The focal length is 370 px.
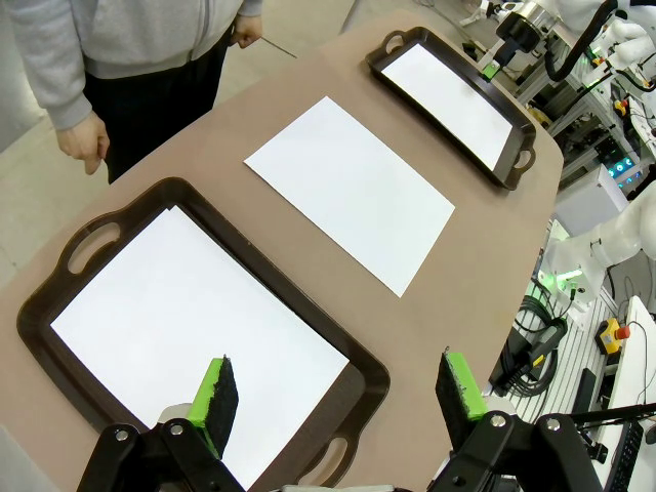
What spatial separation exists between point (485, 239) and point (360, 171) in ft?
0.836

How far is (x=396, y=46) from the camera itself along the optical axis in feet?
2.356

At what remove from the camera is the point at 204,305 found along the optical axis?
0.415m

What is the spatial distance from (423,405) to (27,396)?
51.4 cm

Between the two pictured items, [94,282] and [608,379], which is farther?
[608,379]

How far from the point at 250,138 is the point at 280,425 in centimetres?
39.5

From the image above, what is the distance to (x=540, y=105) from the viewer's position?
2.078 m

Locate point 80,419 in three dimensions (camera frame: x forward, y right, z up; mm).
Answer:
(324, -282, -194)

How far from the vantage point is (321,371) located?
43.6cm

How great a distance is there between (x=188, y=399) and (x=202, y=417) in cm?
32.1

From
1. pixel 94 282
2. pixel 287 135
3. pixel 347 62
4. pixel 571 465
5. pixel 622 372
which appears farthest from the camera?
pixel 622 372

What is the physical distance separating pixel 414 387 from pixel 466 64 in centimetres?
73.6

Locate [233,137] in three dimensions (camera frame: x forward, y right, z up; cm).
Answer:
(51.4, -13.8, 16.4)

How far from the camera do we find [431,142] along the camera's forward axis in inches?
25.67

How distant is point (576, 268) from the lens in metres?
0.781

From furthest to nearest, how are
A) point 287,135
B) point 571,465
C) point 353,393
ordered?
point 287,135 > point 353,393 > point 571,465

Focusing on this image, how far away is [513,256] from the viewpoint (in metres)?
0.627

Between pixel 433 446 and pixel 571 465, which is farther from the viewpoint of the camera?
pixel 433 446

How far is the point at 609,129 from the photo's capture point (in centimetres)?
161.4

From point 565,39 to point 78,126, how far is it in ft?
6.869

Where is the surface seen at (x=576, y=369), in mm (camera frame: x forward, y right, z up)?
(785, 657, -316)

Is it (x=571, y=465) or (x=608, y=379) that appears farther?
(x=608, y=379)

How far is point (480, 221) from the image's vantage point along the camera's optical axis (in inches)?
24.62
